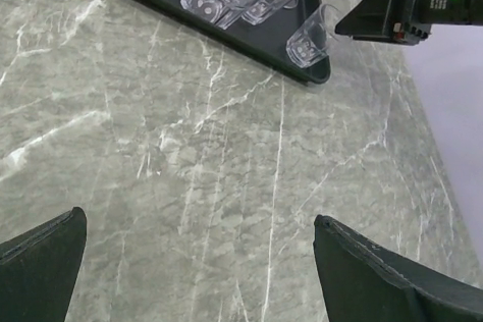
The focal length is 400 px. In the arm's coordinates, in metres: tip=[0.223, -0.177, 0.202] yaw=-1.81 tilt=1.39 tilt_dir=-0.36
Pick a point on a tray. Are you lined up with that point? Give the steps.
Tray: at (247, 46)
Going straight down, the gripper lands at: (56, 294)
Offset right in the picture ≈ 0.159 m
Offset up in the picture ≈ 0.309 m
Picture right, in the arm's axes = (cos(yaw), sin(yaw)) = (cos(-1.81), sin(-1.81)) = (-0.237, -0.972)
Picture up, in the arm's axes = (-sin(yaw), cos(yaw)) = (0.972, -0.237)
Move = offset right × picture right + offset up × picture up = 0.159 × (-0.237, -0.972) + 0.309 × (0.972, -0.237) = (0.263, -0.228) m
Target = tip + move = (0.223, -0.177) + (0.263, -0.228) = (0.486, -0.405) m
Length of the move = √(0.263² + (-0.228)²) = 0.348 m
Lined up (within 0.02 m)? 0.348 ≥ 0.02, so no
